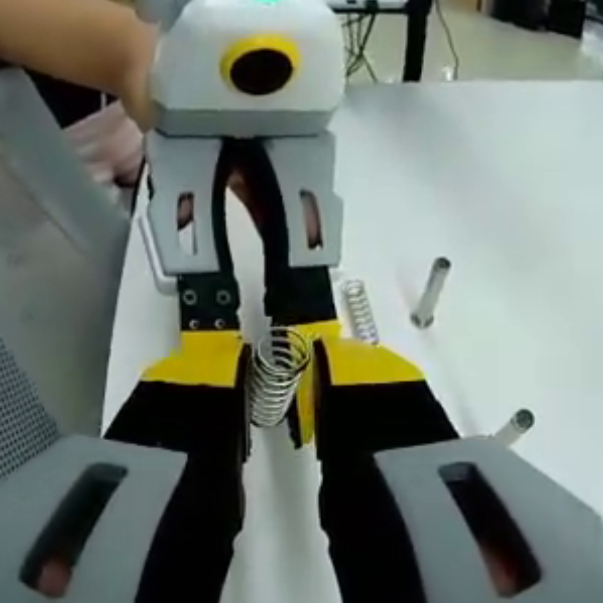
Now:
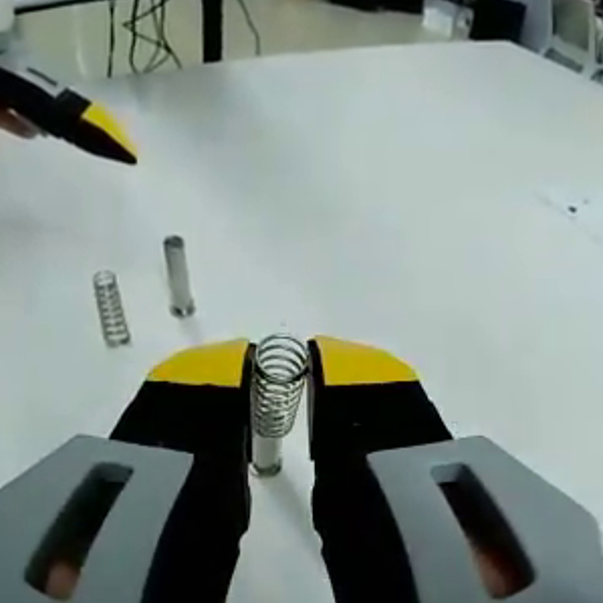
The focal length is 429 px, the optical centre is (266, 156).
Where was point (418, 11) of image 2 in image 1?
[577, 34]
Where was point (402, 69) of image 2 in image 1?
[585, 108]
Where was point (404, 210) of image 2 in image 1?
[594, 252]
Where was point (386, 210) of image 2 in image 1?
[580, 250]
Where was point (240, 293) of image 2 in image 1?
[468, 311]
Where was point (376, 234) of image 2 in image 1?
[572, 272]
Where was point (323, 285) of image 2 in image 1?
[533, 312]
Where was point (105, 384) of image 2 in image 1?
hidden
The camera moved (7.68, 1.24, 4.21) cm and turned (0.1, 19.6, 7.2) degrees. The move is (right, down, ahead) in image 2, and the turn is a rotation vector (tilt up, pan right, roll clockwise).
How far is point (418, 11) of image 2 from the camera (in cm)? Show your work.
In image 1: (577, 34)
Lens distortion: too large to triangulate
Depth by eye ≈ 527.5 cm
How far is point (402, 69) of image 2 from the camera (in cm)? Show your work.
In image 1: (585, 108)
Lens distortion: too large to triangulate
Depth by eye ≈ 68.3 cm
